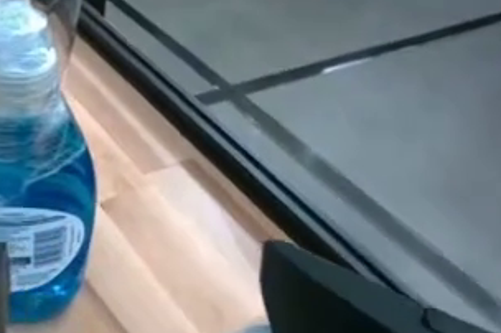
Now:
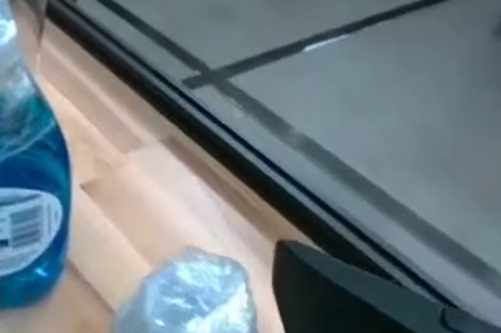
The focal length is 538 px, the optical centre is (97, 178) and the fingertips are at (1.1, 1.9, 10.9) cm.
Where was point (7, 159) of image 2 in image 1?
[37, 181]
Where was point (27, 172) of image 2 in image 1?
[54, 194]
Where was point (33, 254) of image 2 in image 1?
[53, 272]
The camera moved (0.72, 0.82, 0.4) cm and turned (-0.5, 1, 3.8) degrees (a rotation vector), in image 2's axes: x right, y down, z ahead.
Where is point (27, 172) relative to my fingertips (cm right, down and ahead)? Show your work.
Same point in image 1: (54, 194)
Lens distortion: small
Without the rotation = (54, 194) rotated by (0.5, -1, -3.8) degrees = (46, 192)
Disparity in y = 192 − 172 = 20 px
Pixels from centre = 192 − 178 = 14 px
Depth = (focal length × move down − pixels from centre × move ahead) / disparity = (538 × 0.82 − 14 × 0.4) / 20 = (441.16 − 5.6) / 20 = 435.56 / 20 = 21.8 cm
Right of the camera = (x − centre x) × depth / focal length = (27 − 97) × 21.8 / 538 = -2.8 cm
Down from the camera = (y − centre y) × depth / focal length = (172 − 178) × 21.8 / 538 = -0.2 cm
Offset = (right, down, depth) − fingertips = (-2.8, -0.2, 21.8) − (1.1, 1.9, 10.9) = (-3.9, -2.1, 10.9) cm
Between the fingers? no
